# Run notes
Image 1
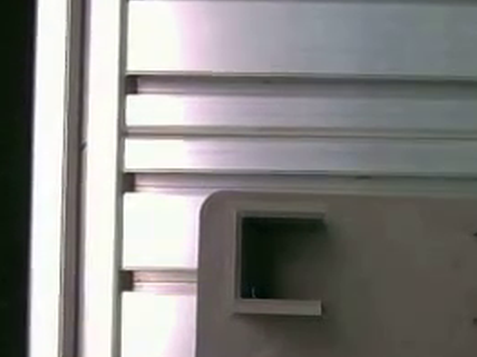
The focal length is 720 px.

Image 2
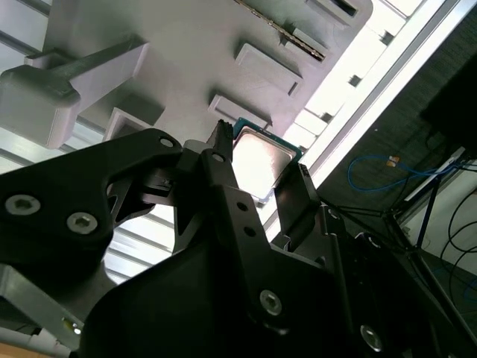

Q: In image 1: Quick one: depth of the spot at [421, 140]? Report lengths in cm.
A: 29.6 cm
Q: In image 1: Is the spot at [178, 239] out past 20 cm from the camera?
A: yep
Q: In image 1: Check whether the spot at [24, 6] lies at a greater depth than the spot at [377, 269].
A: yep
